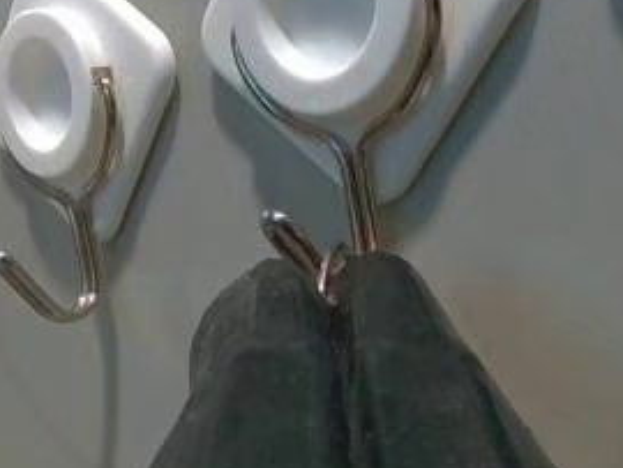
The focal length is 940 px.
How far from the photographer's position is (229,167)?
133 mm

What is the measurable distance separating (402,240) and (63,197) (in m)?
0.068

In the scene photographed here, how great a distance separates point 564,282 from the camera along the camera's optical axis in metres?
0.102

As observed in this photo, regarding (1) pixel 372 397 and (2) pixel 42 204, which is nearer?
(1) pixel 372 397

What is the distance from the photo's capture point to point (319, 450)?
2.64 inches

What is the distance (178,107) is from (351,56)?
39mm

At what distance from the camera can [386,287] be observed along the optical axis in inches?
3.73

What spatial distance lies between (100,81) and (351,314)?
0.232 feet

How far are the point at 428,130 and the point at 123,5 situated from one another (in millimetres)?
59

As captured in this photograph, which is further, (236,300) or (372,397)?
(236,300)

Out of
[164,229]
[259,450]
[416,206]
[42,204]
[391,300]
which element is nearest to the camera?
[259,450]

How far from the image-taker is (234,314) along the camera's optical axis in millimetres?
93

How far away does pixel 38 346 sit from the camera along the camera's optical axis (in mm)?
176

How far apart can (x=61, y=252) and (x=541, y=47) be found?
0.099 m

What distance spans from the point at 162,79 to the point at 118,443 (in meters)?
0.065

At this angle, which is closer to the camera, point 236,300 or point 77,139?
point 236,300

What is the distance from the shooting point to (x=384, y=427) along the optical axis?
0.227 ft

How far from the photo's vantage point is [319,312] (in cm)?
9.5

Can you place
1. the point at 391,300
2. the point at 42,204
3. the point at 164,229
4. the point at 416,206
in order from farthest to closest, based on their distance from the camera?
1. the point at 42,204
2. the point at 164,229
3. the point at 416,206
4. the point at 391,300

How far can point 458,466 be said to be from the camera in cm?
6.5

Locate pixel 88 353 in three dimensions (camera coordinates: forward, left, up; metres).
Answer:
(0.164, 0.040, -0.021)

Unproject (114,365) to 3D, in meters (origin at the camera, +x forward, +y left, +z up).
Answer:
(0.159, 0.034, -0.023)

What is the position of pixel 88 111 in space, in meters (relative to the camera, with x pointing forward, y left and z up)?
(0.143, 0.034, 0.019)
